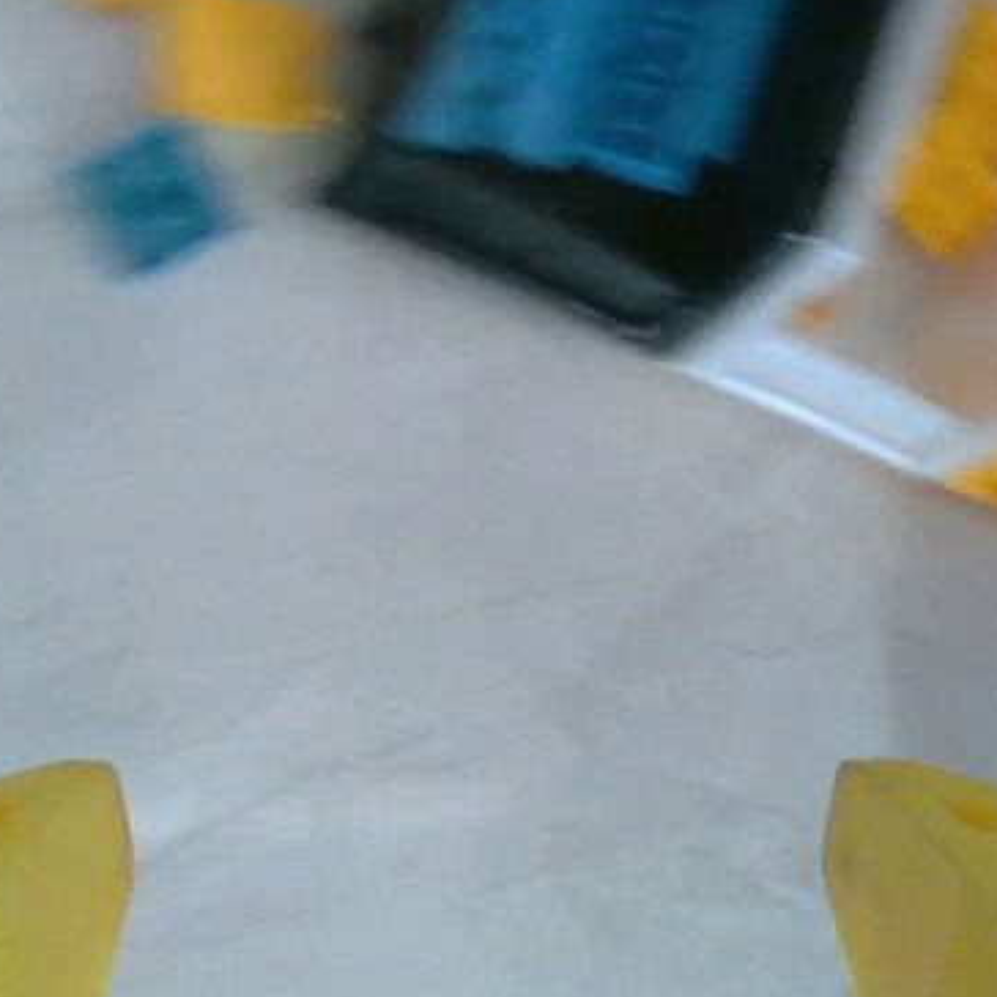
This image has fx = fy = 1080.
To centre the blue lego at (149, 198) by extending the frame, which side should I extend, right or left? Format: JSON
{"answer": "left"}
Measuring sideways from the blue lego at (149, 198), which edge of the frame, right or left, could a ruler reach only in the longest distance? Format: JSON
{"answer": "right"}
